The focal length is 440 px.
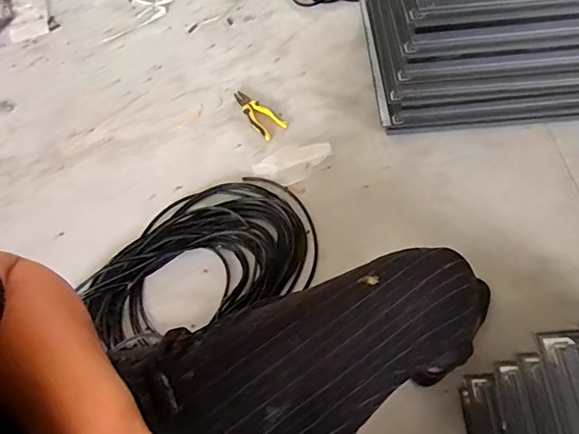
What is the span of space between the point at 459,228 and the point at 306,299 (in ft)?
2.147

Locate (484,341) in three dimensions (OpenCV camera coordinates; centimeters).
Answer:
(41.6, 26.3, 92.3)

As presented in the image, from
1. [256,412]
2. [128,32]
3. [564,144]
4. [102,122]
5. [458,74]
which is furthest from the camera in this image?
[128,32]

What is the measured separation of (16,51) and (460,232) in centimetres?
133.4

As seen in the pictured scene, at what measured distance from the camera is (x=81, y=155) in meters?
1.173

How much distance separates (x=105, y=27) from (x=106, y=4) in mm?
104

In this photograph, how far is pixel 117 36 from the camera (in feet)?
4.426

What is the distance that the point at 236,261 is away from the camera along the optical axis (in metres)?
1.015

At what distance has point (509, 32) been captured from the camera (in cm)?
83.7

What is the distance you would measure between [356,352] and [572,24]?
84.3 cm

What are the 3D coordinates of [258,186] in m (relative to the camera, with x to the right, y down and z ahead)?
(-0.075, -0.078, 1.095)

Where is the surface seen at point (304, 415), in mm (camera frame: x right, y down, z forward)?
(16, 187, 434)

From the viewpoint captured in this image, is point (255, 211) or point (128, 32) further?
point (128, 32)

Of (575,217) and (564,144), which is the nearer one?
(575,217)

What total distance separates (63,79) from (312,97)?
72.8 centimetres

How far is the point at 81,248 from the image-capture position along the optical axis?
1100mm

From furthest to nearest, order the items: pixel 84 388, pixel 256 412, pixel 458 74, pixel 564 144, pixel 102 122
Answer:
1. pixel 102 122
2. pixel 564 144
3. pixel 458 74
4. pixel 256 412
5. pixel 84 388

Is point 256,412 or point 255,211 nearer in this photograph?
point 256,412

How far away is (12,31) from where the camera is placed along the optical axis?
1.330 meters

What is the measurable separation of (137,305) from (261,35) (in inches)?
34.59

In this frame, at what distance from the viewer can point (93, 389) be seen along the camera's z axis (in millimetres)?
270

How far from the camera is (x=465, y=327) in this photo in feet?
1.519

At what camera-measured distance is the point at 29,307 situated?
0.328m
